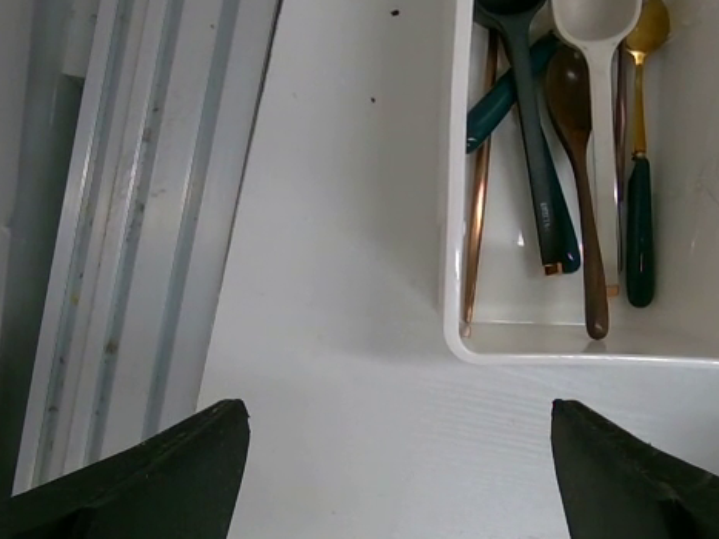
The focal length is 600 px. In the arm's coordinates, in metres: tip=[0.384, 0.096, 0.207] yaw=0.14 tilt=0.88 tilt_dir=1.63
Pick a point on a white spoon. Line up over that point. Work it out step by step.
White spoon: pixel (596, 3)
Spot straight below the gripper: (376, 370)
Error right in the picture ~ 0.111 m
Error up in the picture ~ 0.187 m
Picture right, in the arm's axes = (cos(yaw), sin(yaw)) = (cos(0.14), sin(0.14)) = (0.990, 0.140)
Picture up, in the arm's axes = (-sin(yaw), cos(yaw)) = (-0.140, 0.990)
Move = error right * picture right + error up * picture up = 0.111 * (0.990, 0.140) + 0.187 * (-0.140, 0.990) = (0.084, 0.201) m
New position = tip + move = (0.384, 0.096) + (0.084, 0.201) = (0.468, 0.297) m
Length of the move = sqrt(0.084**2 + 0.201**2) = 0.218 m
Lined up to begin with (within 0.02 m)? 0.218 >= 0.02, so no
